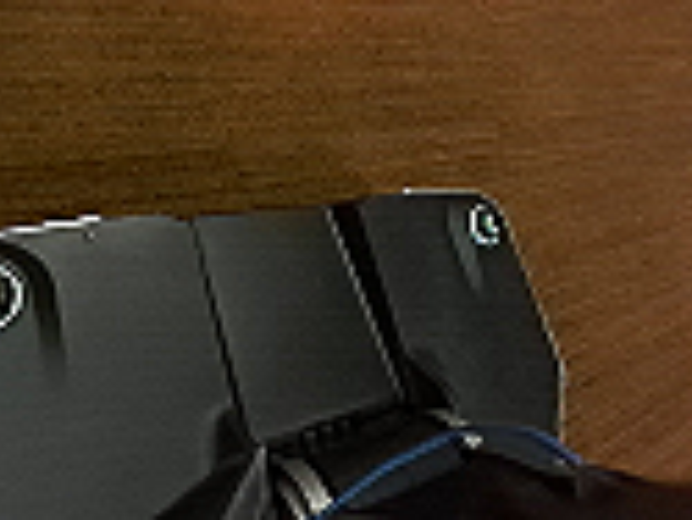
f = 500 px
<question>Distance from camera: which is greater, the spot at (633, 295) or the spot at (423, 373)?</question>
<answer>spot at (633, 295)</answer>
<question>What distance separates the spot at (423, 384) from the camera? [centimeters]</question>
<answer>55.0</answer>
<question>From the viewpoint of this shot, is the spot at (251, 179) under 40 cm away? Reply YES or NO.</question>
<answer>NO.</answer>
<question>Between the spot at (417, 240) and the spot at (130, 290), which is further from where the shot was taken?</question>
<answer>spot at (417, 240)</answer>
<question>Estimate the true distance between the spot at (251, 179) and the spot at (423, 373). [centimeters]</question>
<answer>41.7</answer>
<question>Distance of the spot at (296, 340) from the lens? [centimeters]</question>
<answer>53.4</answer>
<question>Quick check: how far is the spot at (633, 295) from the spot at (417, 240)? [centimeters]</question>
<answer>68.0</answer>
